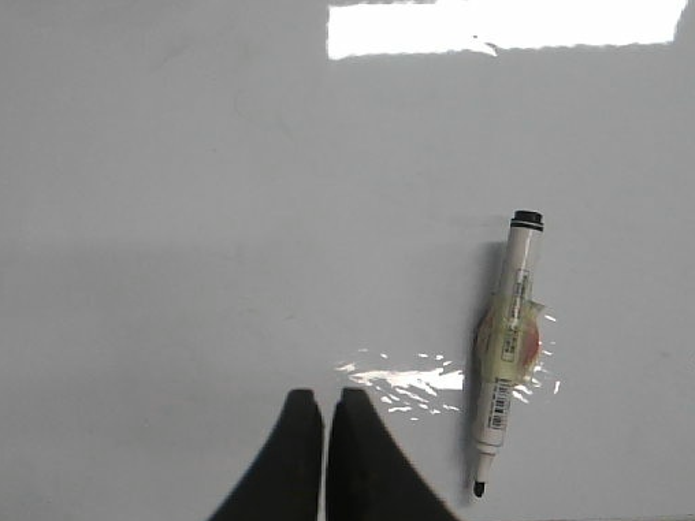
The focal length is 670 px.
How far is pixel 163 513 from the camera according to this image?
0.328 meters

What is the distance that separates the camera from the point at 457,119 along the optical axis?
1.177ft

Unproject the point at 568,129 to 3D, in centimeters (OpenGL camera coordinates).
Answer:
(11.7, 7.0, -36.3)

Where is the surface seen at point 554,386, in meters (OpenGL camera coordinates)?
(0.105, -0.064, -0.350)

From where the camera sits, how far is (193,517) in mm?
329

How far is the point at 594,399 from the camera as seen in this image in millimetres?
351

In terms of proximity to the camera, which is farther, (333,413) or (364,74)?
(364,74)

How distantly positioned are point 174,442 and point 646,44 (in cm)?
32.3

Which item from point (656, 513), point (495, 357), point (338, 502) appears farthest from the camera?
point (656, 513)

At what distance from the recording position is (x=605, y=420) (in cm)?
35.0

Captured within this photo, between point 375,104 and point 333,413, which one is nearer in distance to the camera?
point 333,413

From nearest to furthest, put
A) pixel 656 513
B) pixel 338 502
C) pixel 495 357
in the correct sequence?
pixel 338 502, pixel 495 357, pixel 656 513

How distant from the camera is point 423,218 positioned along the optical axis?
0.352 metres

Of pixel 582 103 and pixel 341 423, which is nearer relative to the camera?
pixel 341 423

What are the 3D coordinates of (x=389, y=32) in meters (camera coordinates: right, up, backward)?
(0.022, 0.122, -0.361)

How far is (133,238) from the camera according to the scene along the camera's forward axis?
1.112ft

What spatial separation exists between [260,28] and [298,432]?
302 millimetres

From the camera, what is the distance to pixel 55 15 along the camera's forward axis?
34.8cm

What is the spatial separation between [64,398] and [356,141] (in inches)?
7.66

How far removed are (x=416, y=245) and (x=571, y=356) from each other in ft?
0.318

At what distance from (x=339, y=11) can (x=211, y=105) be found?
0.086 meters

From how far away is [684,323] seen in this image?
1.175 feet
